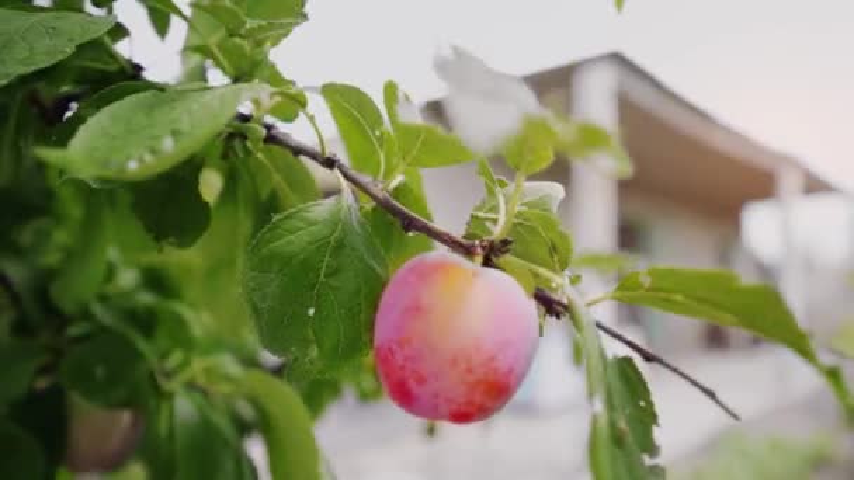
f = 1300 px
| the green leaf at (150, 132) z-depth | 35 centimeters |
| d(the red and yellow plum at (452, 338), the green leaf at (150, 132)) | 10 centimeters |
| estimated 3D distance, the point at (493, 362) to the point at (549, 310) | 2 centimeters |
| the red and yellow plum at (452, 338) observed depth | 36 centimeters |
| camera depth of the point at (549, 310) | 37 centimeters |
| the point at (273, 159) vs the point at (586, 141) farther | The point at (273, 159) |
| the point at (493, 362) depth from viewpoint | 36 centimeters |
